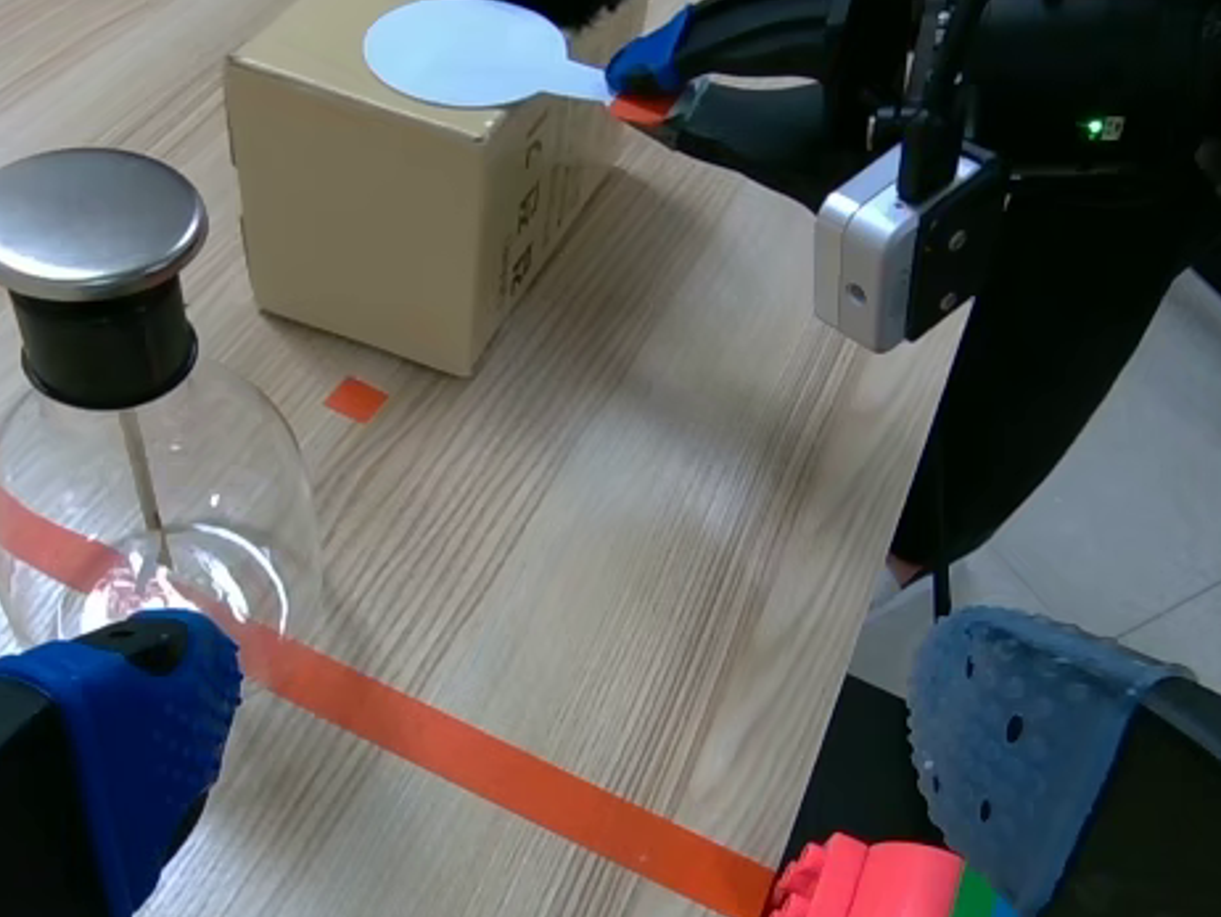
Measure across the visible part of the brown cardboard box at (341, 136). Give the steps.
Physical span ≈ 14.3 cm
Edge pixels: (230, 58), (537, 274)
Span in the image = √((537 − 230)² + (274 − 58)²) = 375 px
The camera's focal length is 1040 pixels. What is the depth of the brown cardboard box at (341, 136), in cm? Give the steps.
Distance = focal length × physical span / span in the image = 1040 × 14.3 / 375 = 39.7 cm
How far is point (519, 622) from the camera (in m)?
0.354
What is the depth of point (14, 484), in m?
0.264
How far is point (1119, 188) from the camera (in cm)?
29.1
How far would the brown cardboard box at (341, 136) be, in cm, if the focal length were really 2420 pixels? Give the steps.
Distance = focal length × physical span / span in the image = 2420 × 14.3 / 375 = 92.3 cm
